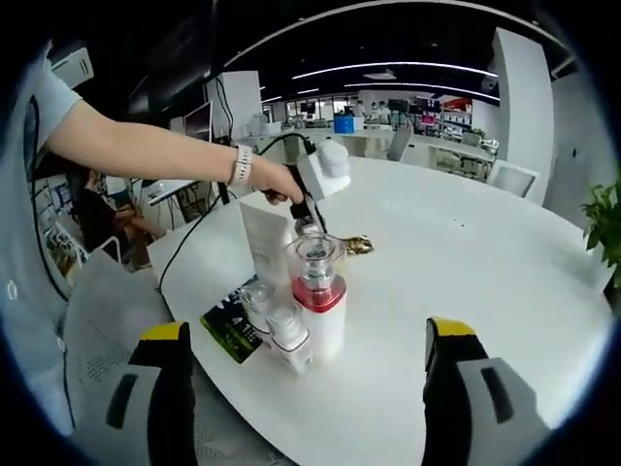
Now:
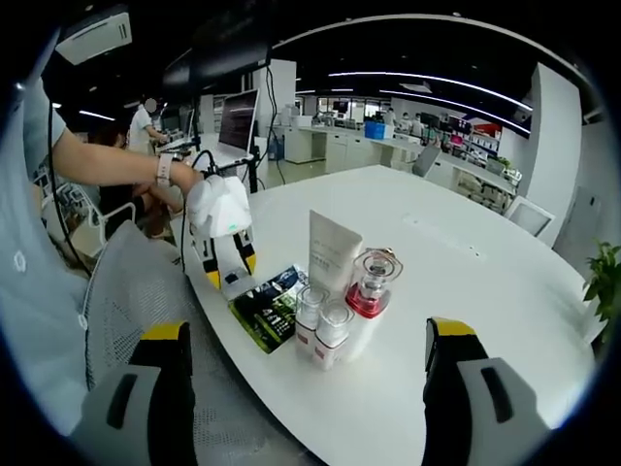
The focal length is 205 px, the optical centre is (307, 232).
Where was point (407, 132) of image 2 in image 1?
[377, 121]
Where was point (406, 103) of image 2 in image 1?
[373, 93]
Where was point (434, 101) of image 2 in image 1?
[400, 86]
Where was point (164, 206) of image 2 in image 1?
[148, 235]
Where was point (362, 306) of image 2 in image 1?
[311, 299]
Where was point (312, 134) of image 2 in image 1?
[284, 139]
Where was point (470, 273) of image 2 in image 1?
[456, 246]
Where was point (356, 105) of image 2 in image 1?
[324, 104]
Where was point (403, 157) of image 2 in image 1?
[377, 146]
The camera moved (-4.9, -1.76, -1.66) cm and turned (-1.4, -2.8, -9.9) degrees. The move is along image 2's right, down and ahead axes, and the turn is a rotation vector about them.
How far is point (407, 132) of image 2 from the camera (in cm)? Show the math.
Same point in image 1: (377, 121)
Lens distortion: too large to triangulate
Estimated depth: about 414.1 cm
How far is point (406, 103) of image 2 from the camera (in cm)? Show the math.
Same point in image 1: (373, 93)
Lens distortion: too large to triangulate
Estimated depth: about 437.0 cm
